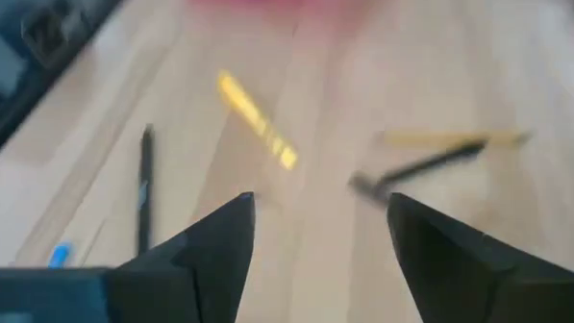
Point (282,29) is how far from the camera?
~0.404 m.

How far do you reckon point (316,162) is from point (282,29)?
~0.203 m.

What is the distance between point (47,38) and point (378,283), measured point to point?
~0.384 m.

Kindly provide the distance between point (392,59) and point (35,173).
~0.398 m.

